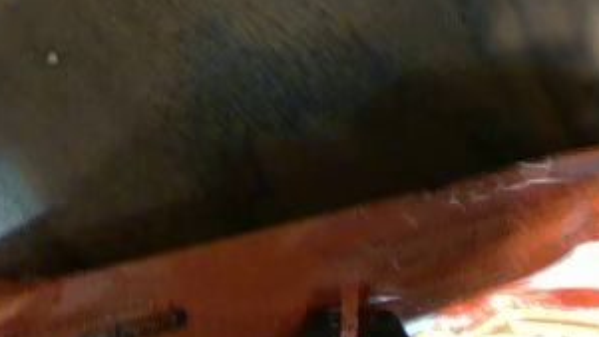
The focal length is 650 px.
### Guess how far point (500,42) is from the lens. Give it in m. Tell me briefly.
That's 0.118m.

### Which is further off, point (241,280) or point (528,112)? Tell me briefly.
Farther: point (528,112)

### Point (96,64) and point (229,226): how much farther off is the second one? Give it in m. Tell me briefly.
Around 0.021m, I think.

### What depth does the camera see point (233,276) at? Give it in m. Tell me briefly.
0.097m from the camera.

